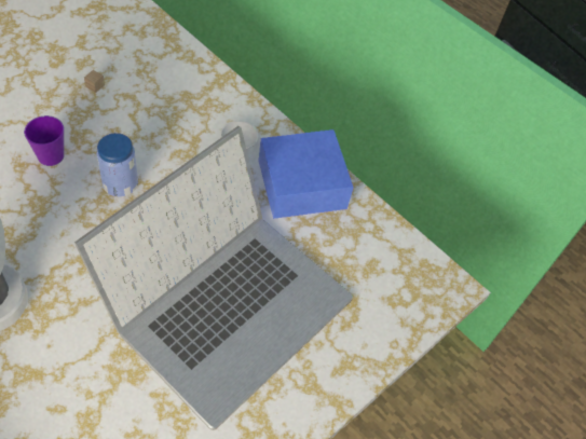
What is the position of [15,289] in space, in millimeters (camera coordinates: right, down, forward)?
(-477, 121, 1204)

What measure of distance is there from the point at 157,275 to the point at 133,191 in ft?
0.777

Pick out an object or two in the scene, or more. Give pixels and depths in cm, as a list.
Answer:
- block [94, 81]: 150.7 cm
- box [304, 174]: 136.5 cm
- jar [118, 164]: 129.8 cm
- cup [46, 134]: 140.6 cm

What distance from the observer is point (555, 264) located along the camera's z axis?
230.5 centimetres

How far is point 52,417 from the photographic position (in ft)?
3.683

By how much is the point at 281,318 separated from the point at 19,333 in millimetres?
450

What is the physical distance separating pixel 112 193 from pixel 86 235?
304mm

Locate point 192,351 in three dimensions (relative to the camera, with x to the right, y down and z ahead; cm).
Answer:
(-16.9, 22.2, 120.0)

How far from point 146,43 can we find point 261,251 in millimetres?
621

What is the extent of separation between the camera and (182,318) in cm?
123.2

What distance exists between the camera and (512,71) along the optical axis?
58.65 inches

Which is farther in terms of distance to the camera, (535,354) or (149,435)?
(535,354)

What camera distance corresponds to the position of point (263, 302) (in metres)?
1.267

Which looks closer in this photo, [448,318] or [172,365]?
[172,365]

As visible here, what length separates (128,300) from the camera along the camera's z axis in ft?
3.904

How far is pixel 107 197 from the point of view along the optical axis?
54.13 inches

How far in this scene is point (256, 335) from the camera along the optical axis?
48.43 inches
